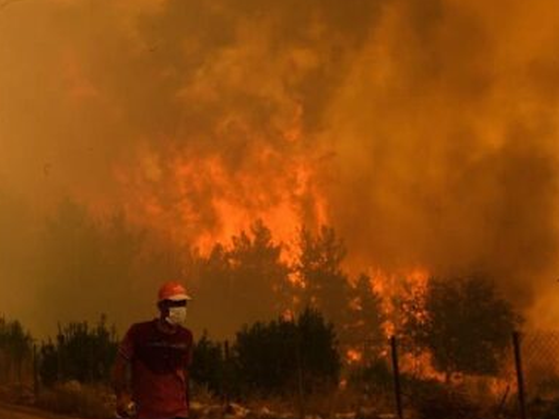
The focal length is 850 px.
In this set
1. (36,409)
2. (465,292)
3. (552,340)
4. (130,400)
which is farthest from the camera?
(465,292)

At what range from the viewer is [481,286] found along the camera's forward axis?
158ft

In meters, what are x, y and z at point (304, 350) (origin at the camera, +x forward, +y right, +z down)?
(23.43, 0.69, 3.89)

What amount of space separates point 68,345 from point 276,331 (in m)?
7.51

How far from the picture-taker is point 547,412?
11149 millimetres

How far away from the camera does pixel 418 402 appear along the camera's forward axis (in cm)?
1377

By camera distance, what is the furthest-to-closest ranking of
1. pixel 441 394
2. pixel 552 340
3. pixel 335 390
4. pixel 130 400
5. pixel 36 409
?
pixel 552 340, pixel 36 409, pixel 335 390, pixel 441 394, pixel 130 400

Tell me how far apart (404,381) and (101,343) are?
41.1 ft

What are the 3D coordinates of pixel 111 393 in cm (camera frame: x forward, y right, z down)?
(2288, -457, 500)

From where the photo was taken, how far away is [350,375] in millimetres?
24356

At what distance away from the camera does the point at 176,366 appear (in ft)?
20.5

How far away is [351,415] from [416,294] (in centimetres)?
3587

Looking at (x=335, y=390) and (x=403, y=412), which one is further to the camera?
(x=335, y=390)

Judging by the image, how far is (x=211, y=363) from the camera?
77.2 feet

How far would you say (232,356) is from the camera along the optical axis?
2426cm

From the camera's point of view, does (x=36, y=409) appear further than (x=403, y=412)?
Yes

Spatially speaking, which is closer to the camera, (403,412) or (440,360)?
(403,412)

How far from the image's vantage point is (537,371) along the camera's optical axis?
3552cm

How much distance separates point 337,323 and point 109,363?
42.1 meters

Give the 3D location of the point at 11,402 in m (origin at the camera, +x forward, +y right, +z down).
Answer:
(24.64, -7.89, 5.67)

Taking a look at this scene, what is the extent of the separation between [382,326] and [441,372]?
16.8 metres

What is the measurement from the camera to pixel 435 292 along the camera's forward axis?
1902 inches

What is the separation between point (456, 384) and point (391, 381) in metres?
7.72
